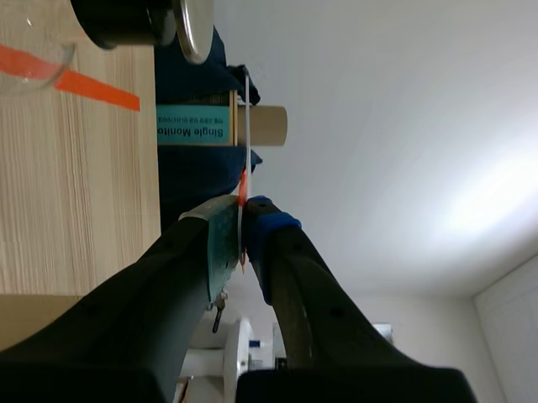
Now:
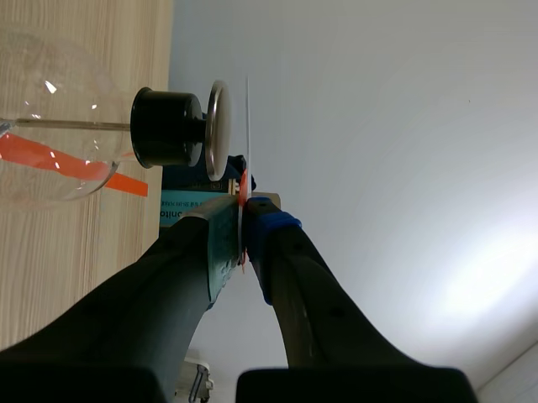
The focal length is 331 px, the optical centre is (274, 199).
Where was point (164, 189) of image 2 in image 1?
[159, 104]
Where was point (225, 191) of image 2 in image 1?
[226, 104]
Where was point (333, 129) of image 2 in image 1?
[345, 33]
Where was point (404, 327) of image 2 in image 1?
[409, 243]
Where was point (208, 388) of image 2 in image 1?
[222, 297]
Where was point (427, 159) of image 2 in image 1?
[449, 66]
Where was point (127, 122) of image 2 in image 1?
out of view
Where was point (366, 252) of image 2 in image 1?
[376, 170]
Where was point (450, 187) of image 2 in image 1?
[471, 99]
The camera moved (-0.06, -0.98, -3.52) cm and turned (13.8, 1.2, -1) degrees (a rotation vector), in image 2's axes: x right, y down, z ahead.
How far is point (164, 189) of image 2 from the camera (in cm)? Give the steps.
Same point in image 1: (159, 104)
Lens distortion: small
Corrected for the turn = (159, 104) rotated by (-13.8, -1.2, 1) degrees = (157, 184)
Shift in x = 157 − 164 = -7 px, too small to triangulate
Depth by eye ≈ 59.2 cm
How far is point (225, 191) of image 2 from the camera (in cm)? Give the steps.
Same point in image 1: (226, 104)
Lens distortion: small
Corrected for the turn = (226, 104) rotated by (-13.8, -1.2, 1) degrees = (222, 185)
Shift in y = 185 − 191 = -6 px, too small to triangulate
Depth by eye ≈ 62.1 cm
